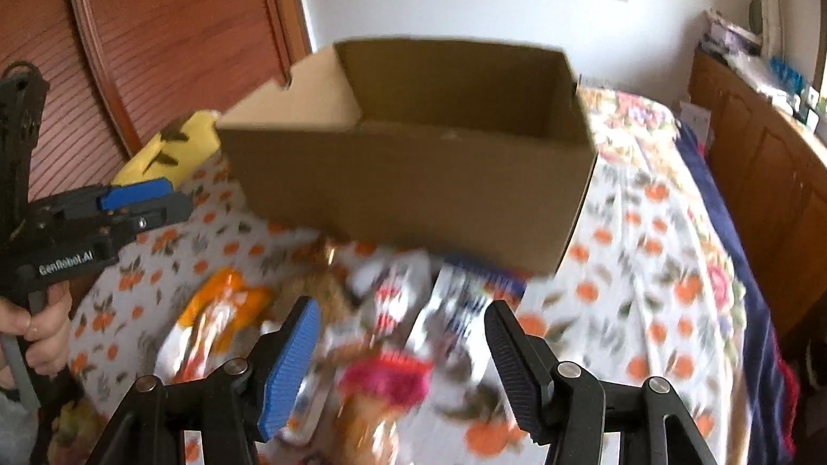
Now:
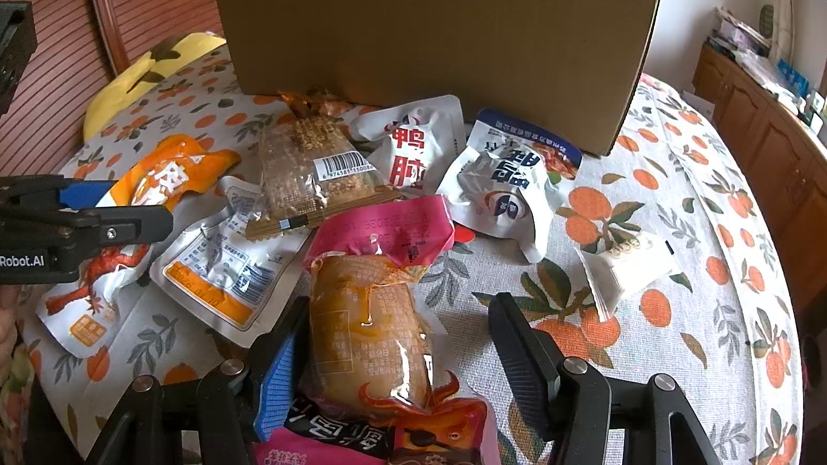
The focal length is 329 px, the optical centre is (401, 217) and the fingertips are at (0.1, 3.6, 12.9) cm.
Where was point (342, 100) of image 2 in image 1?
[340, 240]
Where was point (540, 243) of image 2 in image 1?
[477, 373]
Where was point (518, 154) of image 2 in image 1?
[470, 301]
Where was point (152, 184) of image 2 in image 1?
[210, 320]
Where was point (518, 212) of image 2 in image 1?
[461, 355]
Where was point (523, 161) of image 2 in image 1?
[471, 308]
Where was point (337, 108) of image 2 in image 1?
[336, 250]
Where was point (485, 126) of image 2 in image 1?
[448, 272]
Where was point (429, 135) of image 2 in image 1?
[403, 291]
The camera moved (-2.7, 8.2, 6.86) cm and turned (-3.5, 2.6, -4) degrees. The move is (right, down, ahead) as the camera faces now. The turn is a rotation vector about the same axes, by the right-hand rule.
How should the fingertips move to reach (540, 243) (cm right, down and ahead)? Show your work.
Match in image 1: (477, 373)
Lens distortion: too large to triangulate
Depth ≈ 13.5 cm
Right of the camera ≈ 6.1 cm
Down from the camera ≈ 1.1 cm
Offset = (right, down, depth) − fingertips = (6.1, 1.1, 13.5) − (0.1, 3.6, 12.9) = (6.0, -2.5, 0.6) cm
Between the fingers? no
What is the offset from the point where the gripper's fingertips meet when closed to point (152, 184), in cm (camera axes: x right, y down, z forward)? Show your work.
Match in image 1: (210, 320)
Lens distortion: too large to triangulate
Depth ≈ 15.7 cm
Right of the camera ≈ -15.2 cm
Down from the camera ≈ -2.1 cm
Offset = (right, down, depth) − fingertips = (-15.2, -2.1, 15.7) − (0.1, 3.6, 12.9) = (-15.3, -5.7, 2.8) cm
Between the fingers? no
